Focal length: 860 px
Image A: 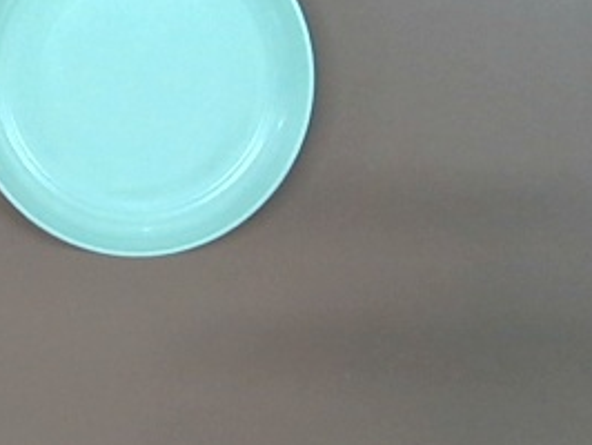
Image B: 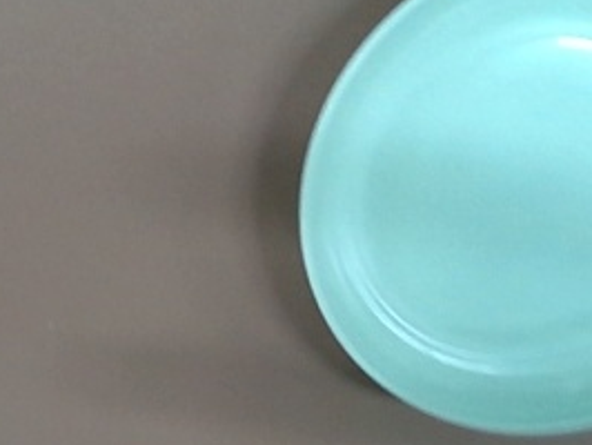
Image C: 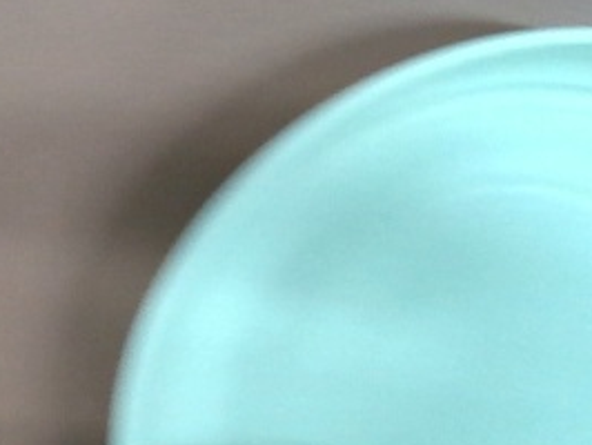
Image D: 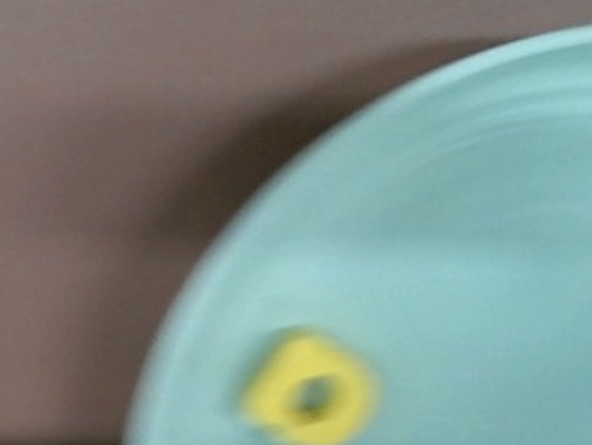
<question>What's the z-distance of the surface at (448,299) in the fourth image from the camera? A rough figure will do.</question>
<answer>Approximately 0.20 m</answer>
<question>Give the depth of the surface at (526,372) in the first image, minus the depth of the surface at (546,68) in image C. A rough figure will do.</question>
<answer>0.41 m</answer>
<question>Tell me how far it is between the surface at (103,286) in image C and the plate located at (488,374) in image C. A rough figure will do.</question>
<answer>Approximately 0.11 m</answer>
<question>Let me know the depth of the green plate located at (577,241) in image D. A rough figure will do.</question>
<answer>Approximately 0.20 m</answer>
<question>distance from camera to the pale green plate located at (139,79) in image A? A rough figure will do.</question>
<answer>Approximately 0.50 m</answer>
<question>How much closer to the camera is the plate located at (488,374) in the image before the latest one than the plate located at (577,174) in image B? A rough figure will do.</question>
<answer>0.13 m</answer>
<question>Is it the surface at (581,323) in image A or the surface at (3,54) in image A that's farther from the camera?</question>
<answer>The surface at (581,323) in image A</answer>
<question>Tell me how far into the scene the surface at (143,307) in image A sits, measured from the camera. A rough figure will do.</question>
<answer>Approximately 0.54 m</answer>
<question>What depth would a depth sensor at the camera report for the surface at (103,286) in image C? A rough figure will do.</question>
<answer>Approximately 0.21 m</answer>
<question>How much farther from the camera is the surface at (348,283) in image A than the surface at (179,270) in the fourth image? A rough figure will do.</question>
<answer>0.37 m</answer>
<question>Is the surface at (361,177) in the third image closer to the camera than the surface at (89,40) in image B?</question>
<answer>Yes</answer>
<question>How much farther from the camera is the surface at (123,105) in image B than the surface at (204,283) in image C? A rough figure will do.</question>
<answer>0.14 m</answer>
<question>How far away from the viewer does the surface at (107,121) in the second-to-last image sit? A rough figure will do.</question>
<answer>Approximately 0.20 m</answer>
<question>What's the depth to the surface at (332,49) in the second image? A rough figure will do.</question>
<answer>Approximately 0.35 m</answer>
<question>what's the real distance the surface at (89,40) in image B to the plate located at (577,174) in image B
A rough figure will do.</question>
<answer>Approximately 0.20 m</answer>
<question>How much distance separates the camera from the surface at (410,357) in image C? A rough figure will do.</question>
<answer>Approximately 0.23 m</answer>
